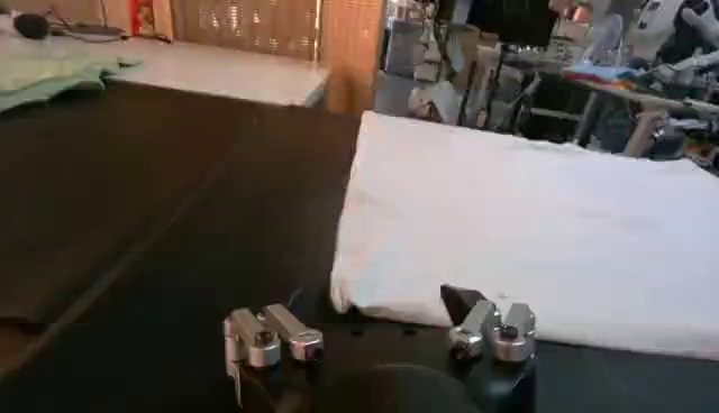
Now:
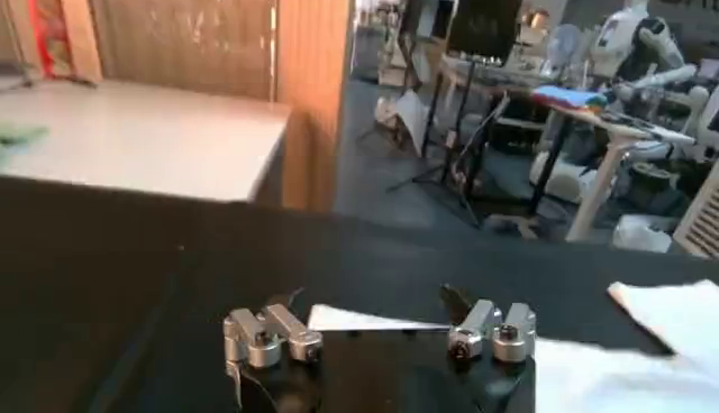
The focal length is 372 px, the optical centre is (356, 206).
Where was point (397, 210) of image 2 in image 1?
hidden
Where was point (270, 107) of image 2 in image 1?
[314, 65]
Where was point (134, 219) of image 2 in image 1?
[218, 108]
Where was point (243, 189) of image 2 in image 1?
[298, 100]
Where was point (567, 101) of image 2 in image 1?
[597, 76]
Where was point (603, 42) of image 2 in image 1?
[643, 24]
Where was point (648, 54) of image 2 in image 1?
[691, 35]
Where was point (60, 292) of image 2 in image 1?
[178, 132]
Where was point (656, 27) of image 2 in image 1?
[700, 7]
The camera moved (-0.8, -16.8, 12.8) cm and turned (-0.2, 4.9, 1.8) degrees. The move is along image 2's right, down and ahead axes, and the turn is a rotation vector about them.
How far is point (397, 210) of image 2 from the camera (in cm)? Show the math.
Same point in image 1: hidden, so can't triangulate
Estimated depth ≈ 236.4 cm
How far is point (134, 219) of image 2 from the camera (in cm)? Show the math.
Same point in image 1: (218, 108)
Lens distortion: small
Corrected for the turn = (218, 108) rotated by (0.2, -4.9, -1.8) degrees = (177, 108)
Shift in y = 108 - 219 = -111 px
Pixels from centre = 108 - 206 = -98 px
Depth = (focal length × move down - pixels from centre × move ahead) / shift = (372 × (-16.8) - (-98) × 12.8) / (-111) = (-6249.6 - (-1254.4)) / (-111) = -4995.2 / (-111) = 45.0 cm
